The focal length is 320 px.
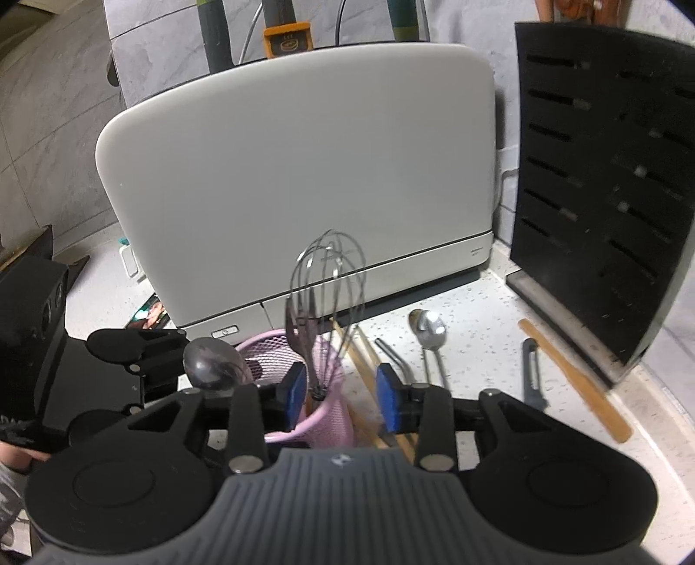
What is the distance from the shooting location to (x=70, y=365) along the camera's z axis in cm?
13.8

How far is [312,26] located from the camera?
290 mm

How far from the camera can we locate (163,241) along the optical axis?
9.80 inches

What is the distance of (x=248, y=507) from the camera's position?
44mm

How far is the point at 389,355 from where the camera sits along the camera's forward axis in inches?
12.35

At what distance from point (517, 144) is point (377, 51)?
17.3cm

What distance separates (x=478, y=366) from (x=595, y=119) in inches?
9.35

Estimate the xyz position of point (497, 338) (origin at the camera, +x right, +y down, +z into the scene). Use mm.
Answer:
(161, 47, 308)

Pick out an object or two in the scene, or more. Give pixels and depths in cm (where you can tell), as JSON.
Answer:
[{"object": "white appliance", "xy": [304, 183], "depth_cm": 26.1}, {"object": "flat wooden spatula", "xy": [574, 378], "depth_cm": 24.5}, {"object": "dark peeler", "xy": [532, 374], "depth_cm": 26.5}, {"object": "metal spoon", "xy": [428, 330], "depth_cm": 31.7}, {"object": "bent metal straw", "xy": [393, 354]}, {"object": "black slotted rack", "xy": [600, 183], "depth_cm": 15.7}]

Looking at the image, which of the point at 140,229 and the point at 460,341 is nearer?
the point at 140,229

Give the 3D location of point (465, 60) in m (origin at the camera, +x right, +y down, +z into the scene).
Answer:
(0.113, -0.213, 0.227)

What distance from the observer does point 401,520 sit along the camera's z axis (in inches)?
1.64

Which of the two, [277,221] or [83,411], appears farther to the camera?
[277,221]

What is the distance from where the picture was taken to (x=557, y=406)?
0.23m

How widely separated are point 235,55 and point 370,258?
0.886 feet

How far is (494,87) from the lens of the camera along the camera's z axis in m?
0.27

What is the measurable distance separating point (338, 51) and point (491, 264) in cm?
30.7

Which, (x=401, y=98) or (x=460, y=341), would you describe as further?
(x=460, y=341)
